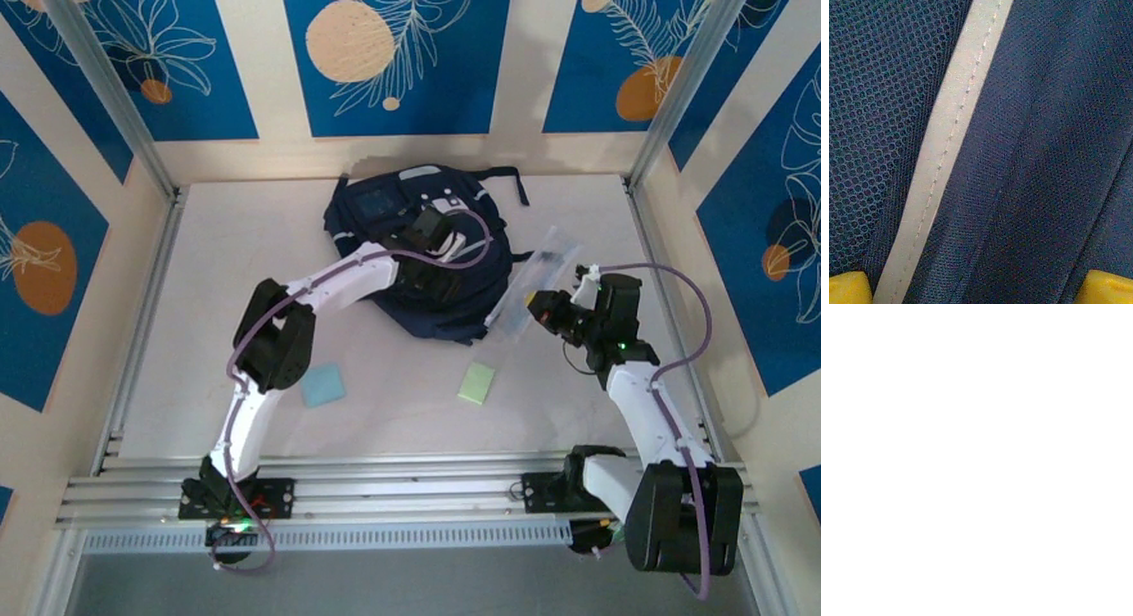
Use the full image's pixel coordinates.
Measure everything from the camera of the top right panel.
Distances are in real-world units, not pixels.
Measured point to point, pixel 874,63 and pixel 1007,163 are 5cm apart.
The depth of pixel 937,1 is 9cm.
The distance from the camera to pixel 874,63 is 9cm.
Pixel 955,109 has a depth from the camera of 8cm.
